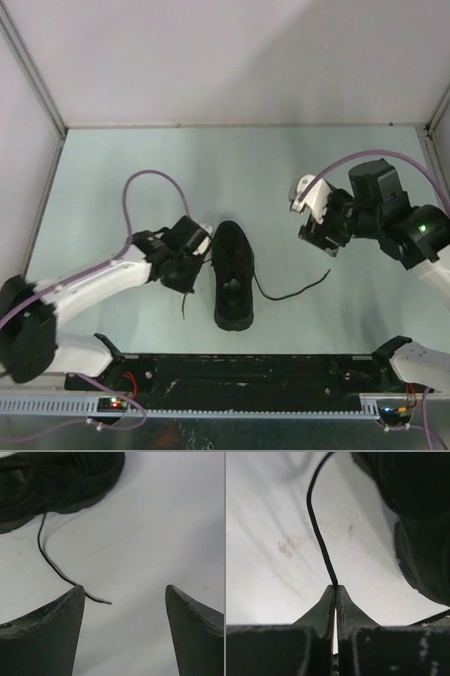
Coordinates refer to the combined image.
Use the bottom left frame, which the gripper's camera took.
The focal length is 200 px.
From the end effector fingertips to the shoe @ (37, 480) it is 0.213 metres.
